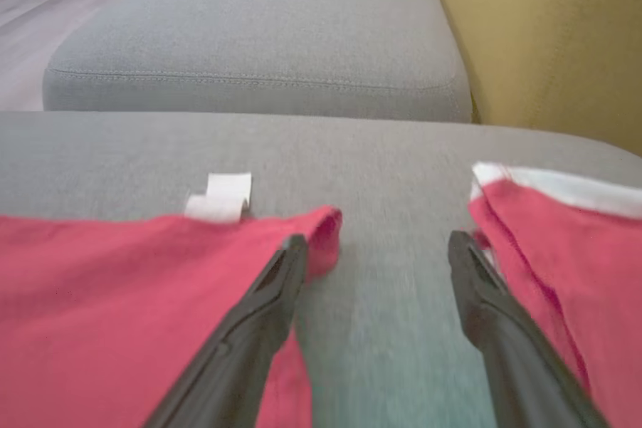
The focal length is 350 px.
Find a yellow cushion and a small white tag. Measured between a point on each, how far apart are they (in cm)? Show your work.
Yellow cushion: pixel (592, 23), depth ≈ 33.3 cm
Small white tag: pixel (223, 191), depth ≈ 20.6 cm
Offset across the image ≈ 34.7 cm
Depth offset = 33.3 − 20.6 = 12.7 cm
Distance = √(offset across the image² + depth offset²) = √(34.7² + 12.7²) = 37.0 cm
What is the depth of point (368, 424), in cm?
12.9
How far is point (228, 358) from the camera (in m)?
0.067
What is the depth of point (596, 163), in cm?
28.4
